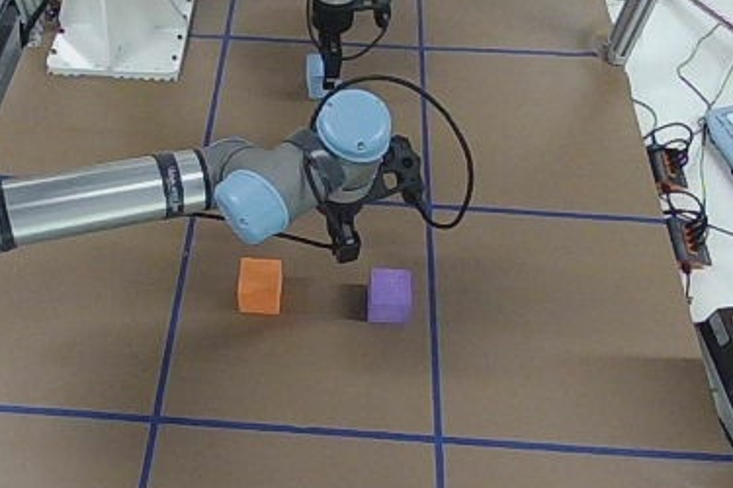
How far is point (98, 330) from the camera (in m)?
1.095
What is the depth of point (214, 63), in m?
1.436
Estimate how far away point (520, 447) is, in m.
0.998
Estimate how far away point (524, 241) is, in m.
1.193
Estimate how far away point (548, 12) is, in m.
1.522
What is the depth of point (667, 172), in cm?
136.9
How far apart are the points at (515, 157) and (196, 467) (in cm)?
76.4
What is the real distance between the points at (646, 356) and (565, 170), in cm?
35.6
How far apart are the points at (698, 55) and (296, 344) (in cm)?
117.0
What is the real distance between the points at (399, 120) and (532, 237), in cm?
32.9
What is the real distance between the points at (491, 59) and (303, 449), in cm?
86.9
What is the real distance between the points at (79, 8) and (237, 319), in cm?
72.9
